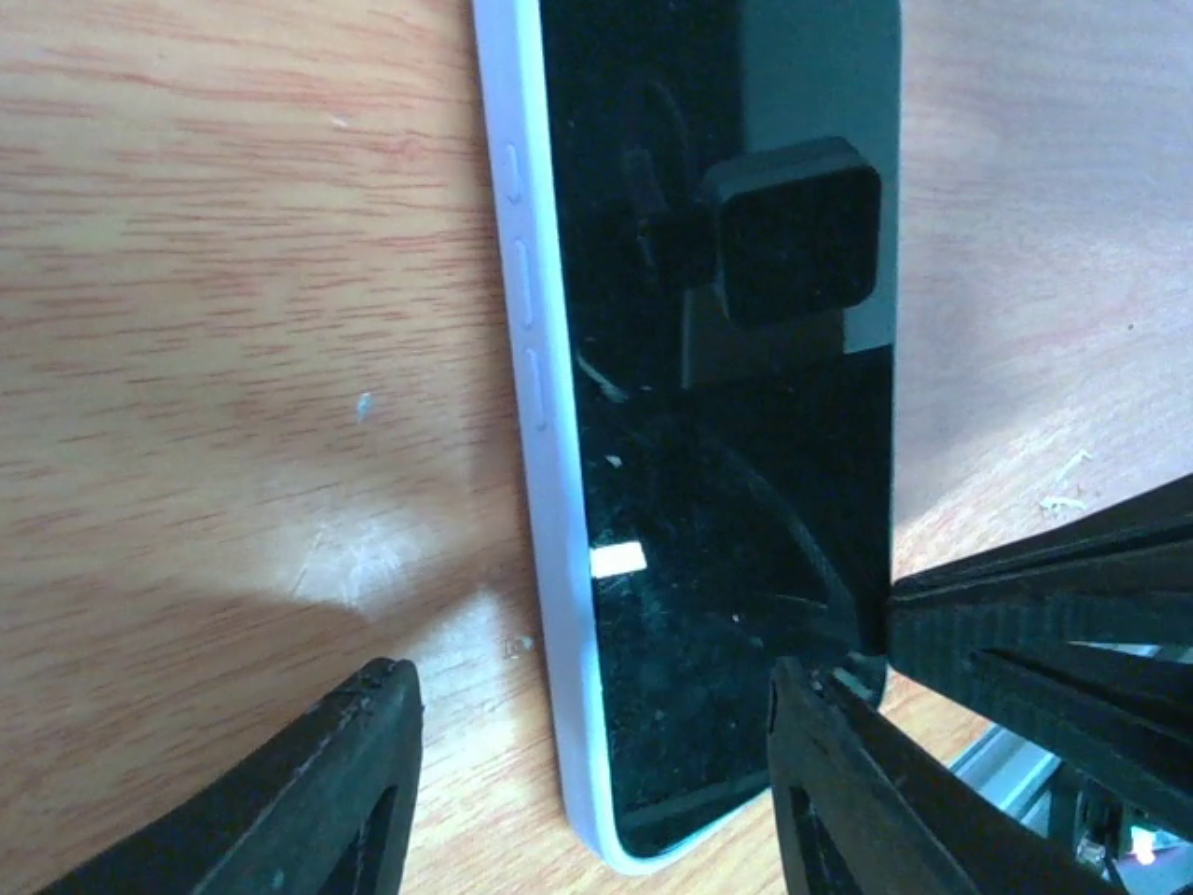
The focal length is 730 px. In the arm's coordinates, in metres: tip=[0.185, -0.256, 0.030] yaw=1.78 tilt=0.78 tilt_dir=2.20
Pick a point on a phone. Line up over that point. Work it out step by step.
Phone: at (694, 153)
Where the gripper would land: (496, 642)
Error right in the picture ≈ 0.024 m
Error up in the picture ≈ 0.074 m
Picture right, in the arm's axes = (cos(yaw), sin(yaw)) = (cos(1.78), sin(1.78)) = (-0.208, 0.978)
Picture up, in the arm's axes = (-sin(yaw), cos(yaw)) = (-0.978, -0.208)
Move = error right · picture right + error up · picture up = 0.024 · (-0.208, 0.978) + 0.074 · (-0.978, -0.208) = (-0.077, 0.008) m
Target = tip + move = (0.185, -0.256) + (-0.077, 0.008) = (0.108, -0.248) m
Length of the move = √((-0.077)² + 0.008²) = 0.077 m
Lined up before the move (within 0.02 m)? 0.077 ≥ 0.02, so no
